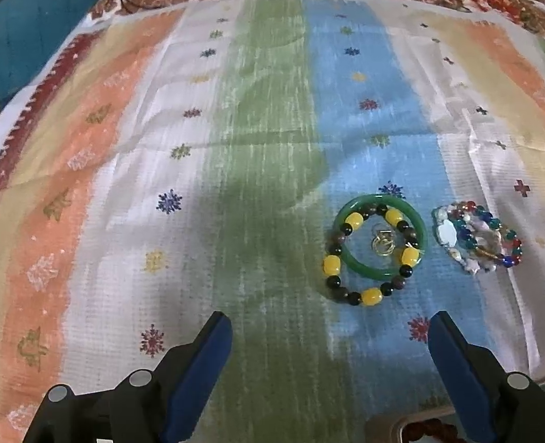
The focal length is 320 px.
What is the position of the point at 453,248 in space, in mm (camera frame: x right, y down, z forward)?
(140, 20, 217)

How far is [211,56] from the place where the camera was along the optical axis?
14.64 inches

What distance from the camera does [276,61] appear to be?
358mm

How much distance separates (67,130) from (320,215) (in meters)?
0.333

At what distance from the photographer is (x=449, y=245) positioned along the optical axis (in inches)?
8.57

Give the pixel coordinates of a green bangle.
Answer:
(378, 237)

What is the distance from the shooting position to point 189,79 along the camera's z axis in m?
0.349

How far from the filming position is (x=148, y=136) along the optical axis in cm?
30.3

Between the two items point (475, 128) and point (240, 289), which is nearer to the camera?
point (240, 289)

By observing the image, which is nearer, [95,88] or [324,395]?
[324,395]

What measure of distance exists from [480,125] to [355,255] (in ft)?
0.725

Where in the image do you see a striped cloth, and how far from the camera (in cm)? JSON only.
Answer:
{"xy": [273, 165], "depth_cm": 27.5}

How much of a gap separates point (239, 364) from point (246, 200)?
129mm

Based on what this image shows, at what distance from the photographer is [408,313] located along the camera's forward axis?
19.8cm

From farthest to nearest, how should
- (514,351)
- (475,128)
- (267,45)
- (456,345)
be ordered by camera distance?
1. (267,45)
2. (475,128)
3. (514,351)
4. (456,345)

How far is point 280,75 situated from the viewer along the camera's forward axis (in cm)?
34.2

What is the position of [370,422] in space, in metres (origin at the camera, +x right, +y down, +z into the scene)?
(0.057, 0.126, 0.162)

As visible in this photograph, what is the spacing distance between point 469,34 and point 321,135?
41.9cm

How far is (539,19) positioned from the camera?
464mm

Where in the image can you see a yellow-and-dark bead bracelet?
(360, 265)
